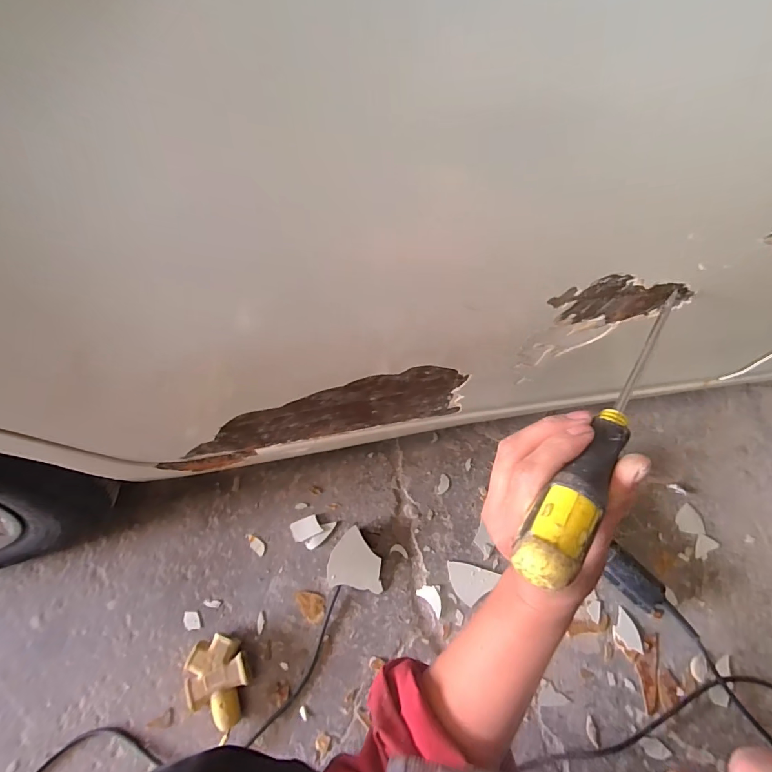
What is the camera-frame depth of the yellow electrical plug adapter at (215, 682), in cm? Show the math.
Edge pixels: (217, 633), (221, 744)
True size across the view: about 16.1 cm
Size in the image = sqrt((221 - 217)^2 + (744 - 633)^2) = 111 px
Focal length: about 410 px
Depth = focal length * true size / size in the image = 410 * 16.1 / 111 = 59.5 cm
